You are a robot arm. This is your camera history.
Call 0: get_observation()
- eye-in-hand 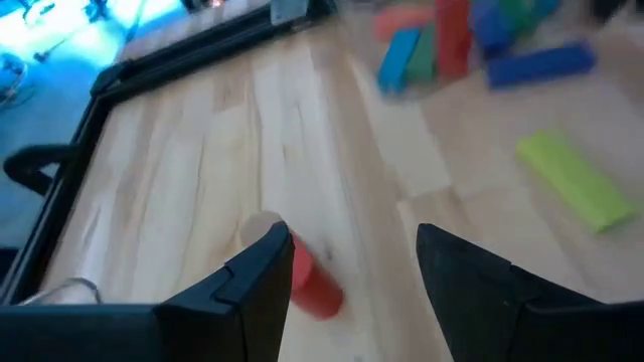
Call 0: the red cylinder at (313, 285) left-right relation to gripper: left
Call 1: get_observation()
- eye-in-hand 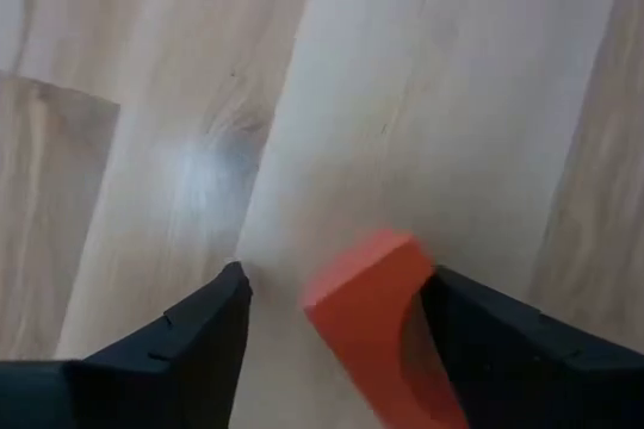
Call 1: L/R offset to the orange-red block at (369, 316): right by 0.6 centimeters
